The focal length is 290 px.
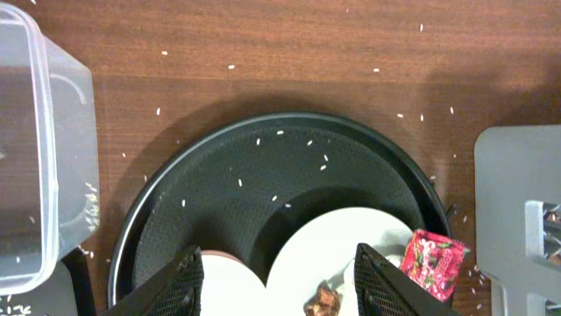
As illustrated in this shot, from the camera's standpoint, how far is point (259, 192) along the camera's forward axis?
0.301 meters

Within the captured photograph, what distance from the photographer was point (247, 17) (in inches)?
11.82

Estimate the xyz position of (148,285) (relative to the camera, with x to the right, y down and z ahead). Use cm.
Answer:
(-3.1, 3.0, 6.7)

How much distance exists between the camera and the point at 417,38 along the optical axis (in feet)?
1.085

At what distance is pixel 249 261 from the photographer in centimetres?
30.2

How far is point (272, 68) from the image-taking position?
305mm

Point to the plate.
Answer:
[351,254]

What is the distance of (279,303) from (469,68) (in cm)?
35.3

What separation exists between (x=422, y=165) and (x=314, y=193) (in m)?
0.136

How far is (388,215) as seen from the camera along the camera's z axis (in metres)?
0.301

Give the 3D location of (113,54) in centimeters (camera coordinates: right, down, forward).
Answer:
(-16.7, -10.3, 28.1)

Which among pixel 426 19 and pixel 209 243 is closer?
pixel 209 243

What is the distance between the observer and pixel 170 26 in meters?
0.288

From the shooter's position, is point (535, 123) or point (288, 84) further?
point (535, 123)

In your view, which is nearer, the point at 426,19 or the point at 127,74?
the point at 127,74

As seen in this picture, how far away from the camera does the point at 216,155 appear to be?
292mm

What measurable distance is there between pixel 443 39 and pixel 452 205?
19.9 centimetres

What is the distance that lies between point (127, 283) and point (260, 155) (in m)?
0.182
